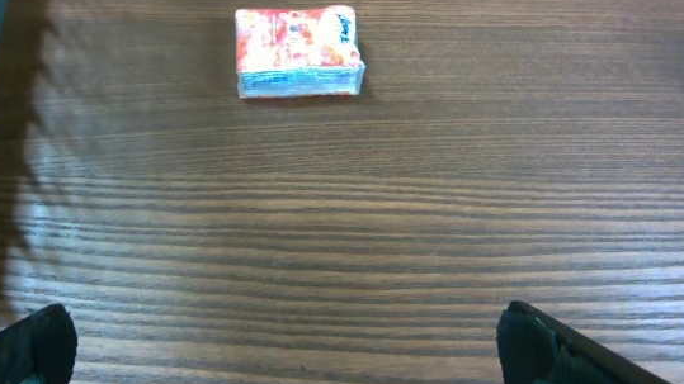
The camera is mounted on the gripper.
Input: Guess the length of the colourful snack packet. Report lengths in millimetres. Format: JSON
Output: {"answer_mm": 69}
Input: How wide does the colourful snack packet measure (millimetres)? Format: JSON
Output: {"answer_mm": 49}
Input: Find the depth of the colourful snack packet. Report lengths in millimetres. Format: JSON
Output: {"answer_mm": 238}
